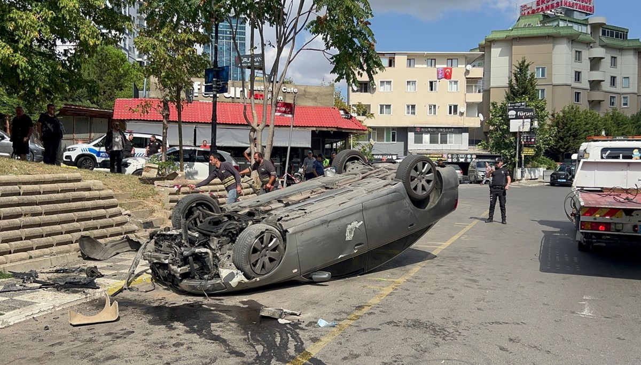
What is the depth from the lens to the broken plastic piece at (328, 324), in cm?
557.8
